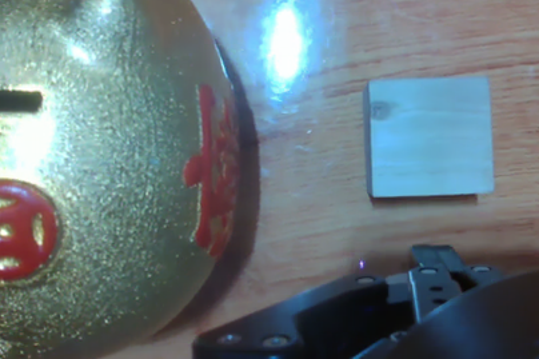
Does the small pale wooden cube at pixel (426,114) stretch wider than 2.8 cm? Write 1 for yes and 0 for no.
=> 1
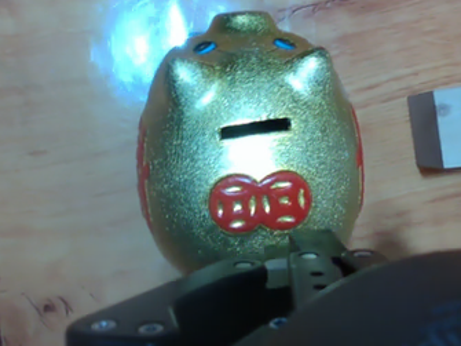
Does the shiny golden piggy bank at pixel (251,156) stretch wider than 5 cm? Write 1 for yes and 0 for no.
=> 1
